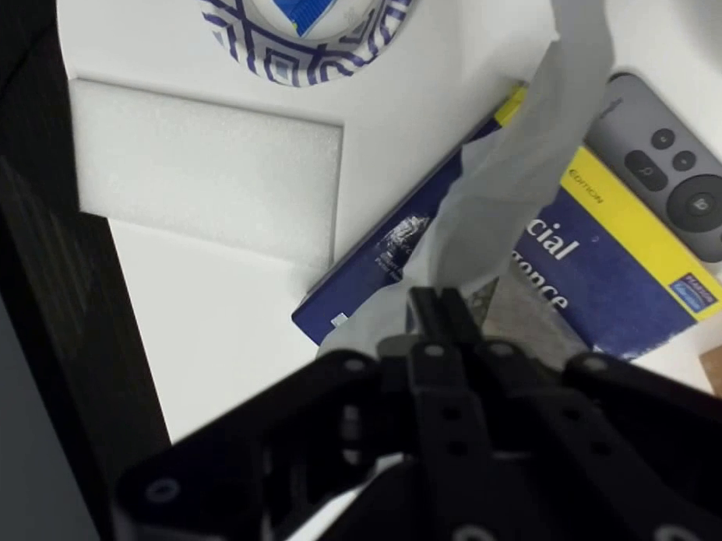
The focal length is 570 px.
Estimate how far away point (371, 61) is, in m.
0.36
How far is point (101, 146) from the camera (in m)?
0.48
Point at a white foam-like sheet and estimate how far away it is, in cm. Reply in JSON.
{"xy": [212, 172], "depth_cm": 46.2}
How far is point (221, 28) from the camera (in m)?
0.38
